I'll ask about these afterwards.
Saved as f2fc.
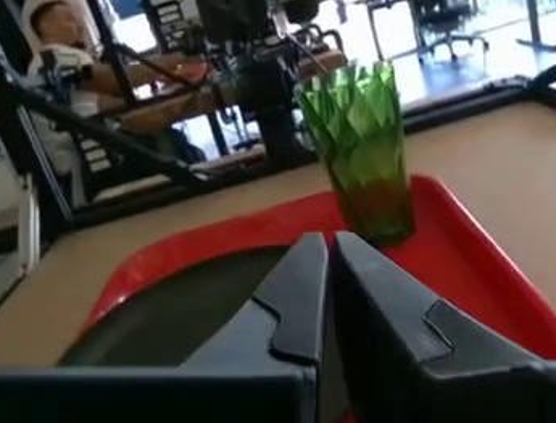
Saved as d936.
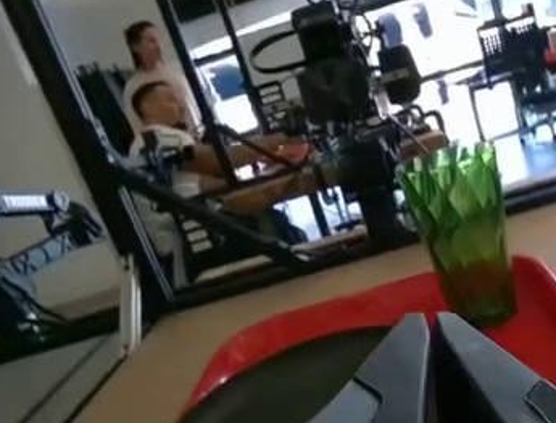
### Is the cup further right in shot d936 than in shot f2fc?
yes

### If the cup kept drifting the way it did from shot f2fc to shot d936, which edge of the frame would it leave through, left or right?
right

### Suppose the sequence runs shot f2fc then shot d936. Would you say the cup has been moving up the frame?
no

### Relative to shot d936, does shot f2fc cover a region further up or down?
down

